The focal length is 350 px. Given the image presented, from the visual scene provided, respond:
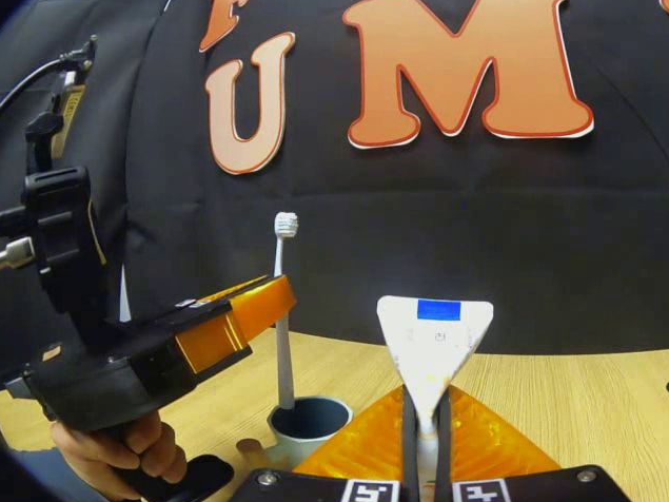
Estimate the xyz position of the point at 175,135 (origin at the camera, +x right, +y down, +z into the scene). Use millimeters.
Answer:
(-427, -319, 752)

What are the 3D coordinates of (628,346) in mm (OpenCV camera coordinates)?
(445, 181, 359)

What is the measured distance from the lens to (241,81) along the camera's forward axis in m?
0.608

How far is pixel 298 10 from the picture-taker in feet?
1.635

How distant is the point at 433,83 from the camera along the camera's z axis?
399 mm

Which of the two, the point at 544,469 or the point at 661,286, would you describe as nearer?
the point at 544,469

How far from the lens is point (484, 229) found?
0.432 meters

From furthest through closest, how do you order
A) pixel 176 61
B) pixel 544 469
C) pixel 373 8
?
pixel 176 61 > pixel 373 8 > pixel 544 469

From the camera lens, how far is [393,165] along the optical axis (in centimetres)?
47.4

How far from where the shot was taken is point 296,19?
50.4 centimetres

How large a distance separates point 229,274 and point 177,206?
9.86 inches

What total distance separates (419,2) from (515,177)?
34.6cm

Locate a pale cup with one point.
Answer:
[309,424]

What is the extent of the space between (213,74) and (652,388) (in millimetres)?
1065

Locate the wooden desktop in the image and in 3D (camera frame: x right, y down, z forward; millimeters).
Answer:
(587, 425), at (266, 233, 252)

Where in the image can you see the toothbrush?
[286,370]

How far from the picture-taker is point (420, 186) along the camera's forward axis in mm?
461

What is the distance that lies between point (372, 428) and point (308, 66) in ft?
1.935

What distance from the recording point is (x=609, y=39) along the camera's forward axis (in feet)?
0.792

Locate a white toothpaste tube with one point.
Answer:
(434, 339)

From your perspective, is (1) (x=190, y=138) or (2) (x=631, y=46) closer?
(2) (x=631, y=46)
